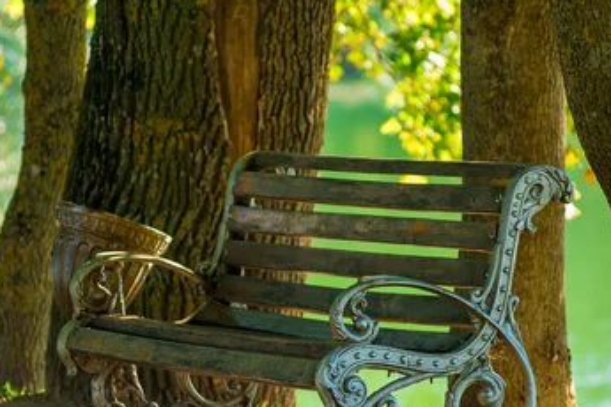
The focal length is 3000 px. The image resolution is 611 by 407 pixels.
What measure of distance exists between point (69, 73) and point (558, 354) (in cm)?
556

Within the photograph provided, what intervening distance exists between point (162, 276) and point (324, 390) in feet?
15.3

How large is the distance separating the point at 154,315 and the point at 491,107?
6.44 ft

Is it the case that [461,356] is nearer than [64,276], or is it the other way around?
[461,356]

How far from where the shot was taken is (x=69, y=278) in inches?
509

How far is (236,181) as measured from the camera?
13211 mm

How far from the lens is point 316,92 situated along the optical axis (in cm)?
1561

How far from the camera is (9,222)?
19.6 meters

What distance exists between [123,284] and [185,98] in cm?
193

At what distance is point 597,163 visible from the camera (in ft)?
39.2

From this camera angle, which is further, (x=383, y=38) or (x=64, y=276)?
(x=383, y=38)

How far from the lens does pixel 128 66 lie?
15020mm

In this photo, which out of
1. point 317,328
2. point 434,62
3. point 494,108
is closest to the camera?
point 317,328

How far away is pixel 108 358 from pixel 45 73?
760 cm

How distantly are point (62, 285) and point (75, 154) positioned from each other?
2.43m

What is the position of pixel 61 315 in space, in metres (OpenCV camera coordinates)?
(-1.25, 0.57, 15.27)

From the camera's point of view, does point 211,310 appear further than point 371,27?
No

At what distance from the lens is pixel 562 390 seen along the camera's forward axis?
15119 millimetres

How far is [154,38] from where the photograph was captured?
1495 cm

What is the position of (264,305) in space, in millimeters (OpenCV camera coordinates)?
(-175, 437, 12854)

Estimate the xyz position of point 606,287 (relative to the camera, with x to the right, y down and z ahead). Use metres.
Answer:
(5.03, 1.41, 50.16)

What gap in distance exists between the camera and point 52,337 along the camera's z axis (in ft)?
51.5

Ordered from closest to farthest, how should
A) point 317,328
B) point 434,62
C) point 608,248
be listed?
point 317,328
point 434,62
point 608,248
